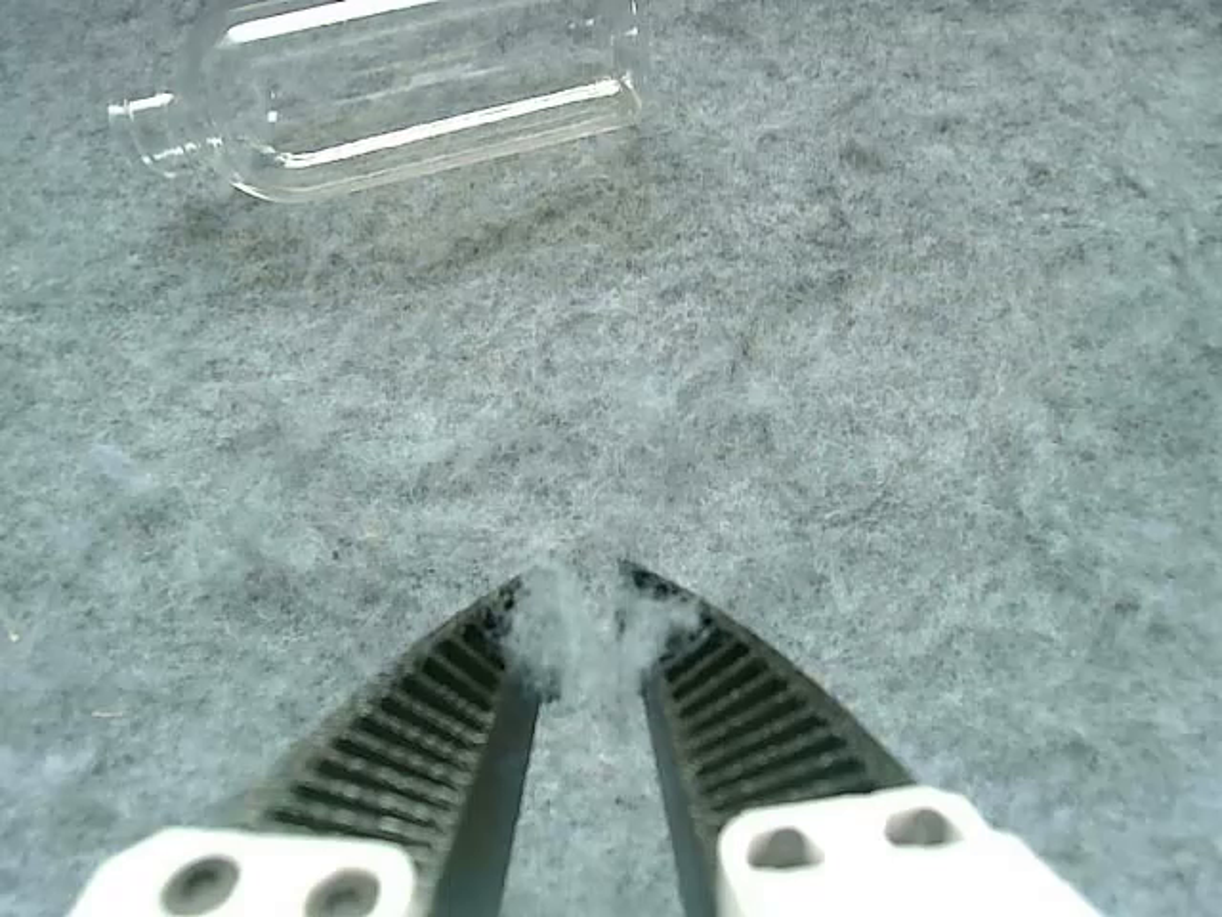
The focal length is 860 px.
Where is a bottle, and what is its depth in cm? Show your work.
Position in the image: (308, 100)
Opposite edges: (128, 101), (638, 101)
Apparent size = 638 − 128 = 510 px
True size ≈ 12.8 cm
Distance from the camera = focal length × true size / apparent size = 860 × 12.8 / 510 = 21.6 cm
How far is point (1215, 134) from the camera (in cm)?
20.4
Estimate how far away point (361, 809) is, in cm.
8.5
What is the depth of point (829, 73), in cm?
21.5
